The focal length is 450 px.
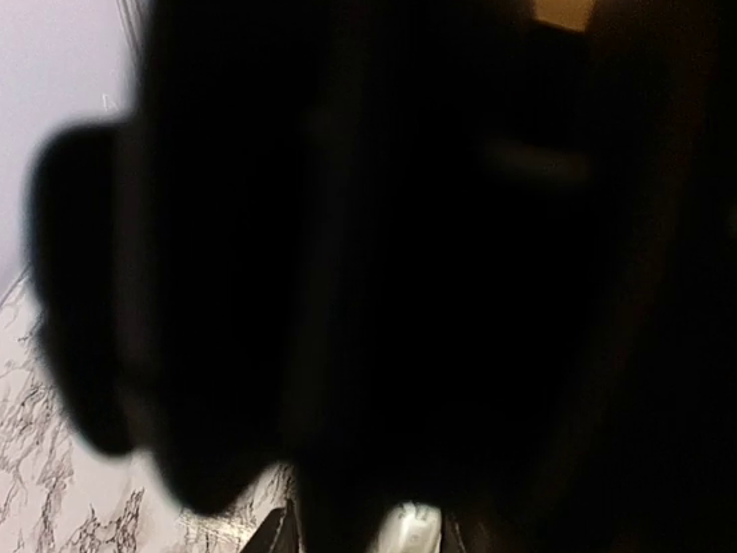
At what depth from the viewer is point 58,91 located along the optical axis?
51.0 centimetres

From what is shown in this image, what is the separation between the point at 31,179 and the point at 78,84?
163mm

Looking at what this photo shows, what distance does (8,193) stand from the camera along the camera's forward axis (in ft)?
1.531

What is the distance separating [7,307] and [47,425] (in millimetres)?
201

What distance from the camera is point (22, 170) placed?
48.3 centimetres

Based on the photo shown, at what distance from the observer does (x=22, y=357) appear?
16.27 inches

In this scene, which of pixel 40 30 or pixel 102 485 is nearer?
pixel 102 485

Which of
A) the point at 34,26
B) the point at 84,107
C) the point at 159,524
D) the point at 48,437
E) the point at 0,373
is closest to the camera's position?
the point at 159,524

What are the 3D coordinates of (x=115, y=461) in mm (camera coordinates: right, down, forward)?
(-237, 171, 351)

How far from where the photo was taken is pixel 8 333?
1.417 ft

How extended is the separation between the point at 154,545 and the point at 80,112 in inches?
23.93

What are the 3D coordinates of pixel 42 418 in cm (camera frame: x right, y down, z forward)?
(-34.2, 14.6, 36.9)

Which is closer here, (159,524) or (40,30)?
(159,524)

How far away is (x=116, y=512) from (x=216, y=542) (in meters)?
0.100

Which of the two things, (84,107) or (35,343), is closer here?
(35,343)

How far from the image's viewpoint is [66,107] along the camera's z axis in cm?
53.4

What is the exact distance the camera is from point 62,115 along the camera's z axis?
20.95 inches

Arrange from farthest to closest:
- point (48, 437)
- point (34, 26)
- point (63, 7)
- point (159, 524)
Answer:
1. point (63, 7)
2. point (34, 26)
3. point (48, 437)
4. point (159, 524)

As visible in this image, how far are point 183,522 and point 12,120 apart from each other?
539 millimetres

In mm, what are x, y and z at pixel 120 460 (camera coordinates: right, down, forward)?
(-231, 169, 352)

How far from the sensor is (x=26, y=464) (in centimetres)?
33.6

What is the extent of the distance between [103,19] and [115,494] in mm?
671

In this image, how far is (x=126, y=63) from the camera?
0.634 m
